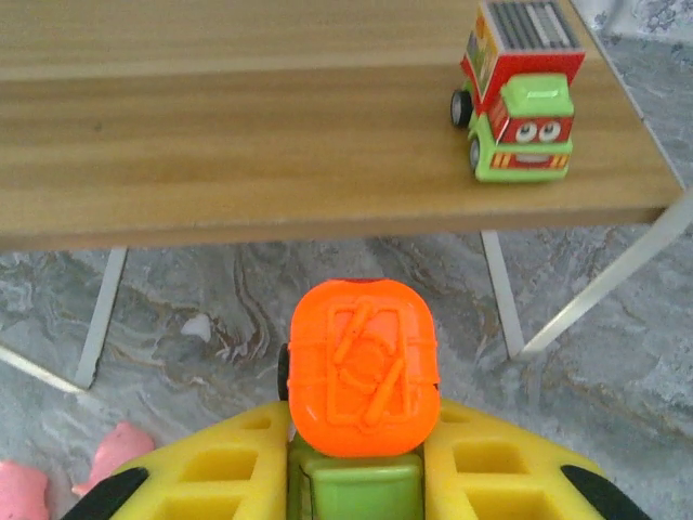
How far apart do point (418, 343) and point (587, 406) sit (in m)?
0.248

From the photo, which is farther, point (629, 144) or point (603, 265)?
point (603, 265)

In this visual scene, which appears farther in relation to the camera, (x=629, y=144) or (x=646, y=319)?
(x=646, y=319)

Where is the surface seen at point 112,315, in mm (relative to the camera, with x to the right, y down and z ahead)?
(-165, 39, 293)

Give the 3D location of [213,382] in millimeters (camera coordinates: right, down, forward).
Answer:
(-86, 78, 270)

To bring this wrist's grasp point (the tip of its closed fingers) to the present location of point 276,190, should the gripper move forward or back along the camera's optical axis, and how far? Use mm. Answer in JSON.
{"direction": "forward", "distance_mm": 48}

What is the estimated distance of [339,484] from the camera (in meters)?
0.064

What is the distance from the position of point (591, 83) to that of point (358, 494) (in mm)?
178

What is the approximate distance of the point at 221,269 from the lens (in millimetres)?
312

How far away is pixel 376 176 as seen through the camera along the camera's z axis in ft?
0.473

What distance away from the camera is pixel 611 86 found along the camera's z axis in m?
0.168

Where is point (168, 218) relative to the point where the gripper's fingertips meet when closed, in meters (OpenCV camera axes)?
(-0.059, -0.049, 0.042)

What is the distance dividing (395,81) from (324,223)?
74 mm

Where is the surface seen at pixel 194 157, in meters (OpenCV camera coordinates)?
(-0.055, -0.037, 0.150)

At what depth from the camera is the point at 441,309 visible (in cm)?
29.5

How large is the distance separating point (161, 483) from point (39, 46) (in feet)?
0.687

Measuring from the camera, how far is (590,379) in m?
0.269

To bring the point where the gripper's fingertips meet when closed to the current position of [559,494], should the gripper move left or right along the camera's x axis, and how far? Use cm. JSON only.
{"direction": "right", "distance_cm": 2.7}

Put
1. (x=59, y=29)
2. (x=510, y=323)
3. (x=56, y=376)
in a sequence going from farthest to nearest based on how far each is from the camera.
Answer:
(x=510, y=323) > (x=56, y=376) > (x=59, y=29)

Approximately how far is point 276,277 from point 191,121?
0.534ft

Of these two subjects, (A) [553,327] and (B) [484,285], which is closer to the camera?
(A) [553,327]

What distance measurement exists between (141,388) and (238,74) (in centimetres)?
20.4

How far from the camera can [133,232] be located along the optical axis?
0.136 m

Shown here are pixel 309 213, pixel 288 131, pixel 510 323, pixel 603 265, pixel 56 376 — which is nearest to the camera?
pixel 309 213

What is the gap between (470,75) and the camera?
5.75 inches

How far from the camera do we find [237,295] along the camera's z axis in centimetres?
30.1

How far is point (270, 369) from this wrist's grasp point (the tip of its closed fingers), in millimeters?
191
